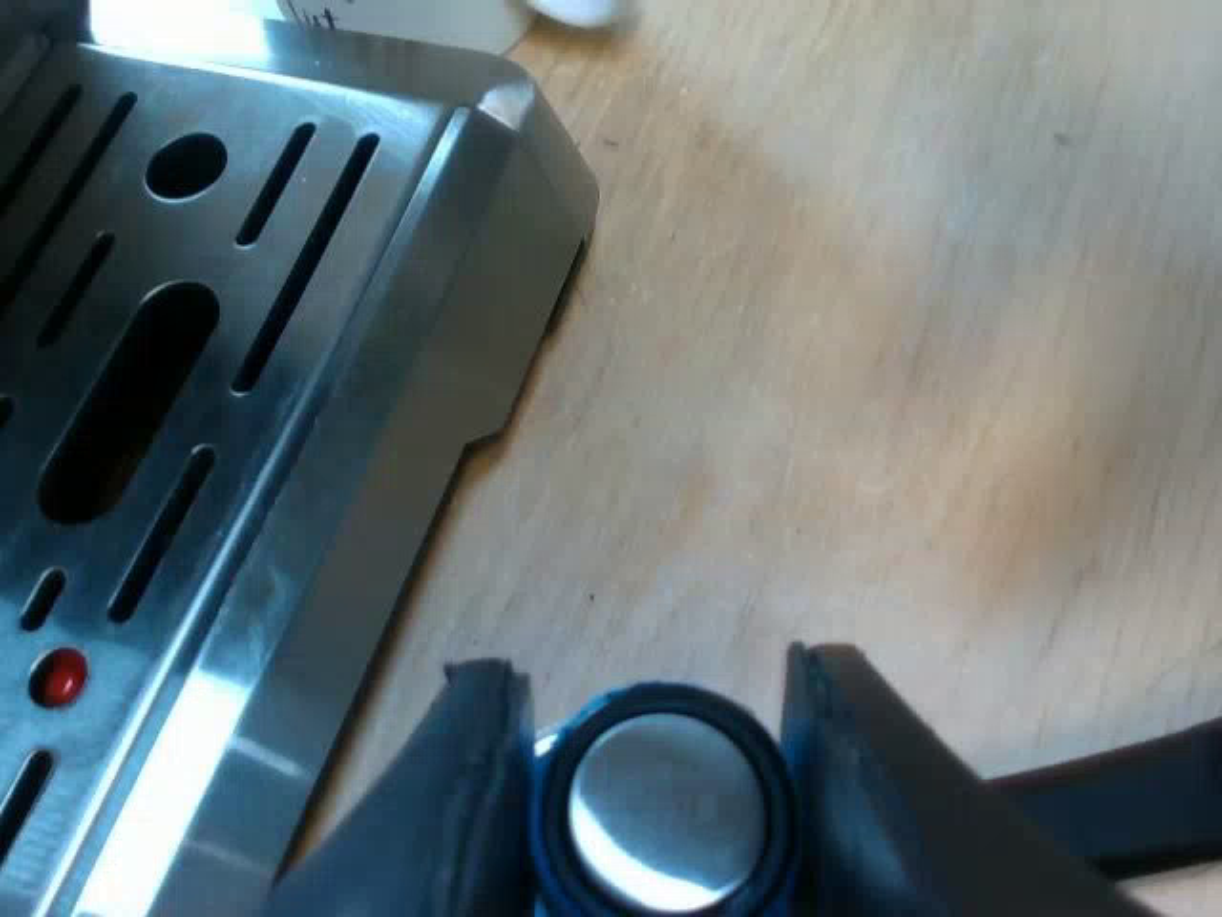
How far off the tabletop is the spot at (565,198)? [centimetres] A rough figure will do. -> around 3 cm
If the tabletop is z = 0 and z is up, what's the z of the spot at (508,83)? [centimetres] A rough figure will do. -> around 5 cm
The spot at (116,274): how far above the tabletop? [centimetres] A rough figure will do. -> around 6 cm
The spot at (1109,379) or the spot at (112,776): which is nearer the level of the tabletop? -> the spot at (1109,379)
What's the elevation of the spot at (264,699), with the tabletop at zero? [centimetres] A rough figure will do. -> around 5 cm
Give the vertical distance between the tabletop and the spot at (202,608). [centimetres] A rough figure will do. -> around 6 cm
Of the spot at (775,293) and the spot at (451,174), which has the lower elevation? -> the spot at (775,293)
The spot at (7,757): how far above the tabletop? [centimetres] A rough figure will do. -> around 6 cm
